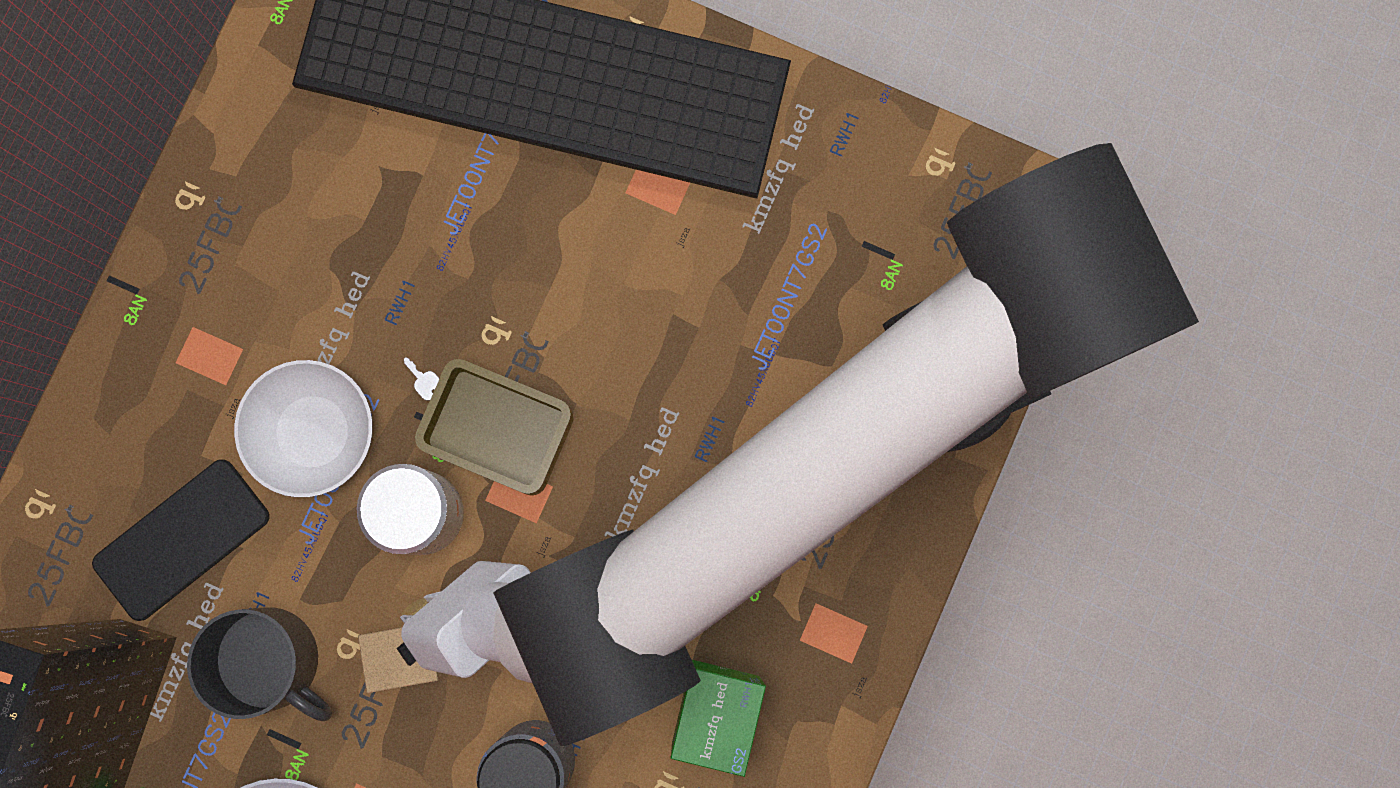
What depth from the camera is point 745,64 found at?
1467mm

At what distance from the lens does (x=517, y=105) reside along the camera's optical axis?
1462 mm

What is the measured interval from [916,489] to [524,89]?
0.503m

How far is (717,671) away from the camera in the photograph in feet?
4.385

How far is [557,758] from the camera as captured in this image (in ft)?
4.220

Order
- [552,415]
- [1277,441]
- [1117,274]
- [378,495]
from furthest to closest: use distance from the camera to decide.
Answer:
[1277,441] > [552,415] > [378,495] > [1117,274]

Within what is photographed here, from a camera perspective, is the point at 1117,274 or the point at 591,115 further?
the point at 591,115

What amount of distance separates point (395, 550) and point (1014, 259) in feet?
2.142

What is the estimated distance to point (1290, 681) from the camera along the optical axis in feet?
7.262

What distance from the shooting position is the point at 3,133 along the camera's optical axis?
1.389 meters

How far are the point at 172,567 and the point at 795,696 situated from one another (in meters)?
0.559

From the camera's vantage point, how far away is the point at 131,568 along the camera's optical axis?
4.667ft

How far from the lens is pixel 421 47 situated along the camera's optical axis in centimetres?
146.6

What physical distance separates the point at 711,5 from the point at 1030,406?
2.380 feet

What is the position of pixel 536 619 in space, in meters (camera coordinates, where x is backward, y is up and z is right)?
(-1.024, -0.143, -0.103)

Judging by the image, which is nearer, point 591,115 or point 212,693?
point 212,693

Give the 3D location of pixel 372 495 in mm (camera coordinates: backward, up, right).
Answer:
(-1329, -83, -269)
